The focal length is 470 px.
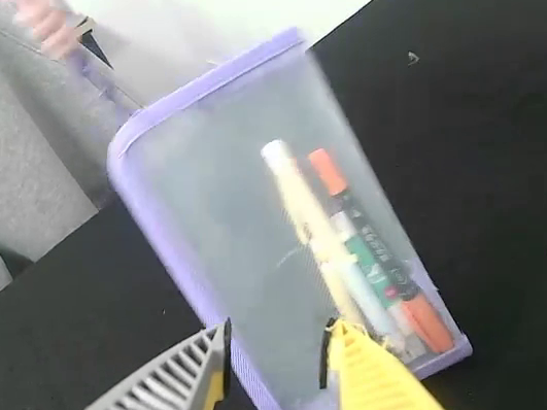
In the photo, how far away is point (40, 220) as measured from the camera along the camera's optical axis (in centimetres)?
67.1

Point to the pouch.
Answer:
(244, 219)

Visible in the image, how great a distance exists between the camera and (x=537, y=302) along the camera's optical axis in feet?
0.969

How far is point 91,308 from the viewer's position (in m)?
0.453

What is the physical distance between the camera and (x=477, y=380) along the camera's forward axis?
28.0 centimetres

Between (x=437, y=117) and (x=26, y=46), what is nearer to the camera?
(x=437, y=117)

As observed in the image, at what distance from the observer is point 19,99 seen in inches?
24.24

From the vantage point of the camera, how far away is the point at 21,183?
0.648 m

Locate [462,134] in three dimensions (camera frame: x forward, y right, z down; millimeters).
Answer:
(409, 161, -60)

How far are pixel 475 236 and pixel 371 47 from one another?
29.6cm

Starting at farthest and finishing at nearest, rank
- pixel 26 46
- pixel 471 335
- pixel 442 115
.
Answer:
pixel 26 46 > pixel 442 115 > pixel 471 335

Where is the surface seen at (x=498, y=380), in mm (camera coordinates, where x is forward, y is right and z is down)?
(275, 128, 101)

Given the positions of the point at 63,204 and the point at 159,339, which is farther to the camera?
the point at 63,204

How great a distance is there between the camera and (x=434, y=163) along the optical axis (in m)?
0.400

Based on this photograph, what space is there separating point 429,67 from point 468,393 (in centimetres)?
32.8

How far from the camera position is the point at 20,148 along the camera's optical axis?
2.059ft

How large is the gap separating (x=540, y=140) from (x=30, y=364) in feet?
1.589

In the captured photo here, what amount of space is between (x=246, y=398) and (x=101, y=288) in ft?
0.703
